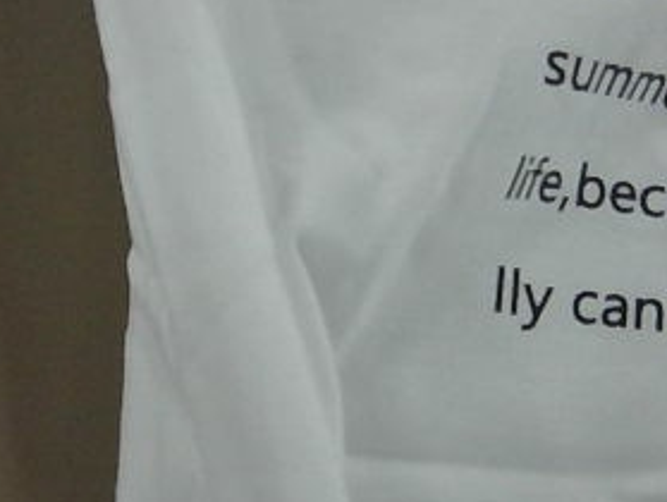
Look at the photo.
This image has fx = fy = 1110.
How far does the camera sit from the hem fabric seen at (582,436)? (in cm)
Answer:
Roughly 21.3 cm
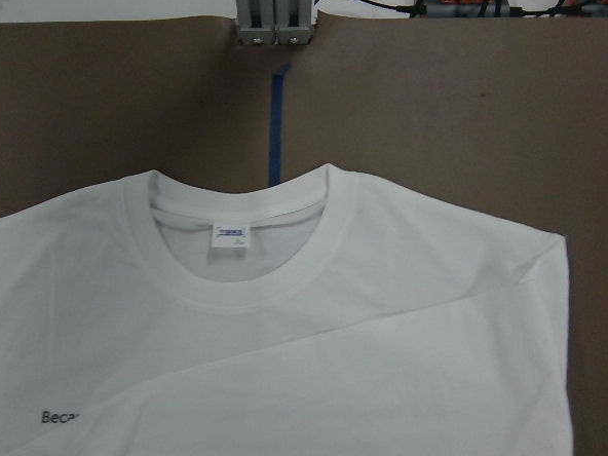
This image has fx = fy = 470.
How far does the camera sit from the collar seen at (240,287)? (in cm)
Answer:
Roughly 38.8 cm
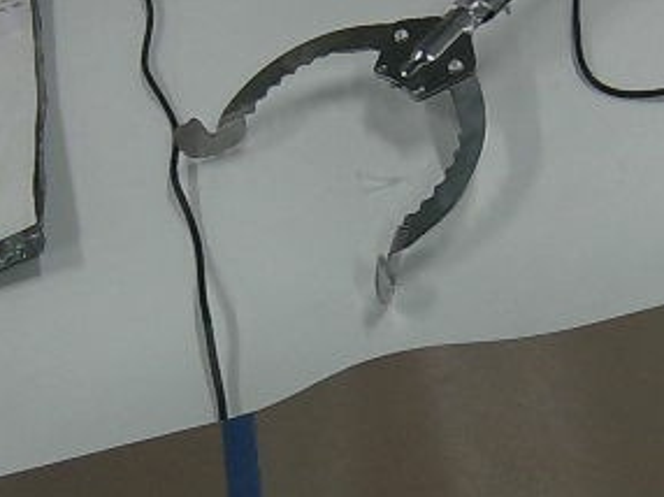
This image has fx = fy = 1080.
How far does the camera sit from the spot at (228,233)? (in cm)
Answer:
Roughly 51.0 cm
